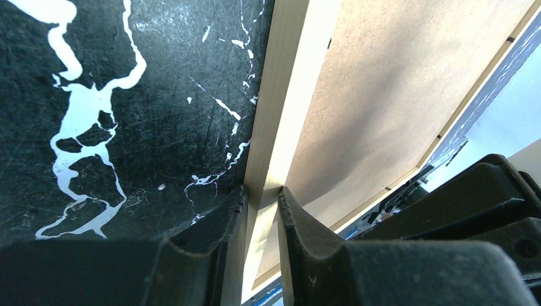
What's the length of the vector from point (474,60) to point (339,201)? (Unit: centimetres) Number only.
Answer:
20.4
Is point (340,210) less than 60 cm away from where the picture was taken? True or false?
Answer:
true
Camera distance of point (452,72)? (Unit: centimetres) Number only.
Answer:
25.9
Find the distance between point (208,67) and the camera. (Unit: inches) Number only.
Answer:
3.5
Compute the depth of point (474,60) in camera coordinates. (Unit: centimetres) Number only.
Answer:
28.4
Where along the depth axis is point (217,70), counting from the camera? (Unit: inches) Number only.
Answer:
3.7
